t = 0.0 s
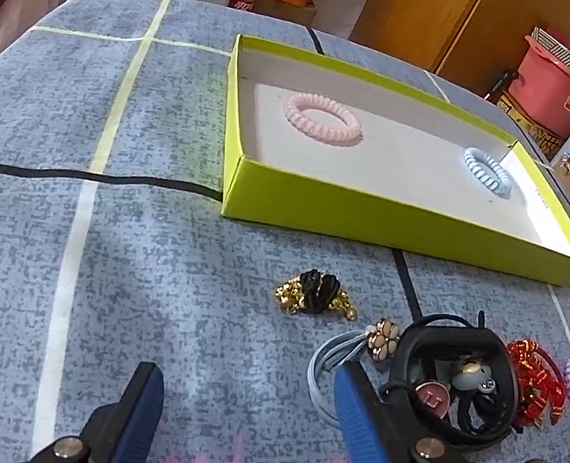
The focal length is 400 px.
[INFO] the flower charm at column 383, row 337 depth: 15.4 cm
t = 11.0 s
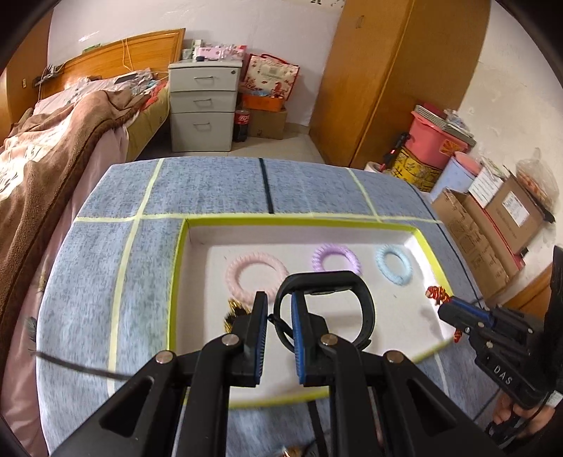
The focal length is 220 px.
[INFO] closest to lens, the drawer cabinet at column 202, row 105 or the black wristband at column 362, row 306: the black wristband
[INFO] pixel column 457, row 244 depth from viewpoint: 53.6 cm
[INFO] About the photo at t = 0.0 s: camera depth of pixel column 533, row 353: 18.5 cm
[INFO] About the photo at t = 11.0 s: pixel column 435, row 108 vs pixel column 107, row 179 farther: pixel column 435, row 108
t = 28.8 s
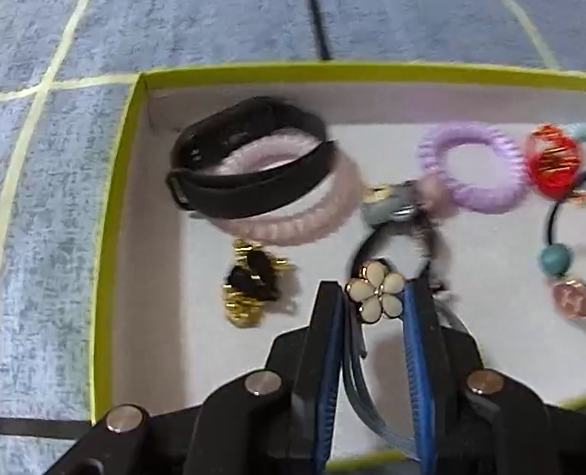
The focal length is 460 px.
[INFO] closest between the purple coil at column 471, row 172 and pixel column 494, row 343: pixel column 494, row 343
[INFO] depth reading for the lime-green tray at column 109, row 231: 13.9 cm
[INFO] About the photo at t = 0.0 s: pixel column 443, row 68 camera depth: 105.3 cm
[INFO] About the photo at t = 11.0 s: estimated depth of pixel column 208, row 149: 120.6 cm
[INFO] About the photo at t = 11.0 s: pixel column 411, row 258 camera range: 24.6 cm
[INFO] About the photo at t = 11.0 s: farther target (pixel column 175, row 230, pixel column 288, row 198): pixel column 288, row 198
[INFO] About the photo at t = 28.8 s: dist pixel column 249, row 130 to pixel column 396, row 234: 7.3 cm
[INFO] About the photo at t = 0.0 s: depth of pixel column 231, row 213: 17.6 cm
